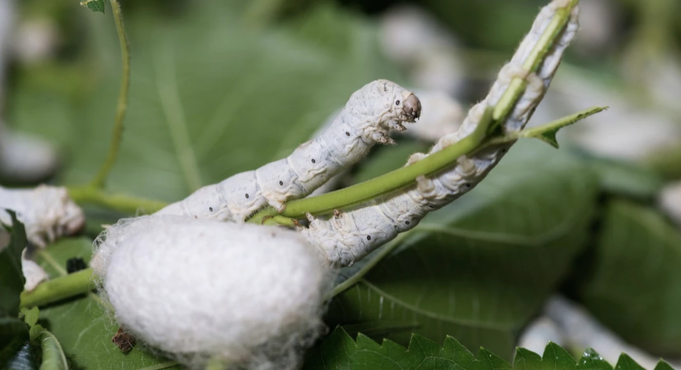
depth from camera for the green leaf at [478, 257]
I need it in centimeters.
16.5 cm

